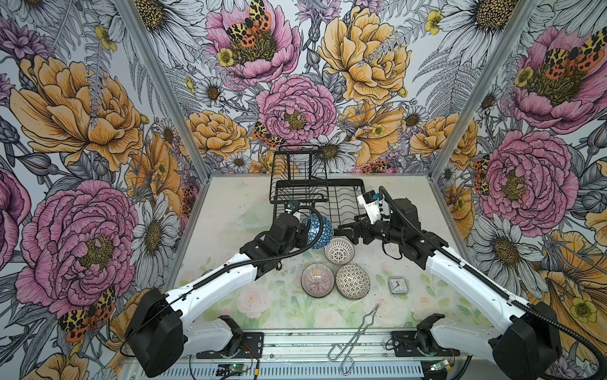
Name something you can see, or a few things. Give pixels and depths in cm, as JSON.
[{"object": "purple striped bowl", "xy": [317, 280], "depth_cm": 86.7}, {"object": "black white dotted bowl", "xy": [352, 282], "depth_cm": 85.8}, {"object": "small clear square clock", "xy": [398, 285], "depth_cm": 85.8}, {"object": "metal wire tongs", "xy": [345, 349], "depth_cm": 75.0}]
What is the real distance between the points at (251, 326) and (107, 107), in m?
0.782
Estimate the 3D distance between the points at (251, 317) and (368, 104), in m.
0.916
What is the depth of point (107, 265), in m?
0.667
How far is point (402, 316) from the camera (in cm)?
81.2
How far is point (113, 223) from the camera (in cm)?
69.3
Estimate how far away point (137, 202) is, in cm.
78.9
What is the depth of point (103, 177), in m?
0.658
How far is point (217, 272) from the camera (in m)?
0.502
